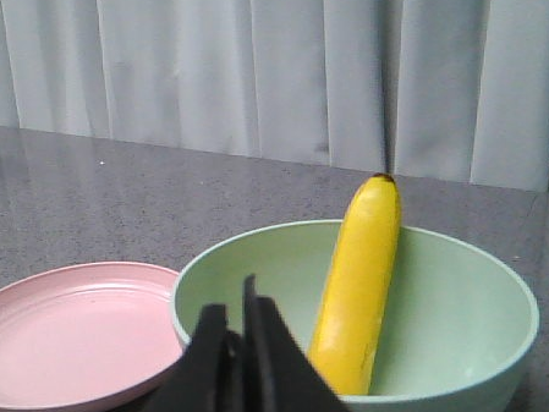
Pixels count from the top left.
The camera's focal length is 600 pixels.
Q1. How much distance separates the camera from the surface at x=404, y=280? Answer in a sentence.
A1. The surface at x=404, y=280 sits 42.5 cm from the camera.

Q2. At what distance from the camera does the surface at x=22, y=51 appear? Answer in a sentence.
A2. The distance from the camera to the surface at x=22, y=51 is 112.7 cm.

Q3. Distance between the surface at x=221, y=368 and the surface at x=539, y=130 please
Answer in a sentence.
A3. As the crow flies, the surface at x=221, y=368 to the surface at x=539, y=130 is 73.4 cm.

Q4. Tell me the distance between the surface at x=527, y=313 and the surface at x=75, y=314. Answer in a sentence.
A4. Measured point to point, the surface at x=527, y=313 and the surface at x=75, y=314 are 35.1 cm apart.

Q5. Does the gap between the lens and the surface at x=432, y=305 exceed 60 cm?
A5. no

